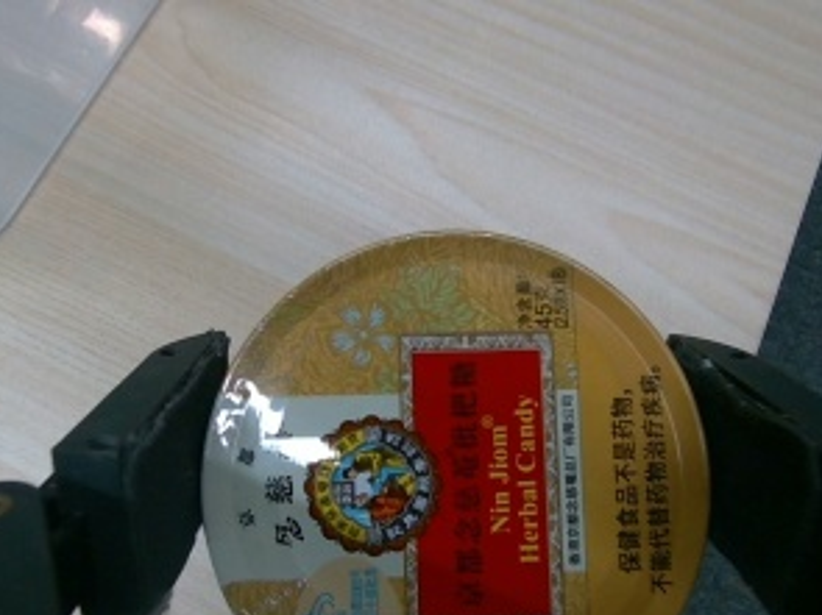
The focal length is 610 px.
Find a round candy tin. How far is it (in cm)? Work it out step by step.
Pixel: (455, 471)
Opposite edges: (207, 449), (703, 449)
Size in pixels = 703 - 207 = 496 px
Actual size ≈ 5.9 cm
Distance from the camera = focal length * actual size / size in pixels = 610 * 5.9 / 496 = 7.3 cm
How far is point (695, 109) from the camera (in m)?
0.202
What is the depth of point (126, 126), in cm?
19.0
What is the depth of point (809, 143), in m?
0.202
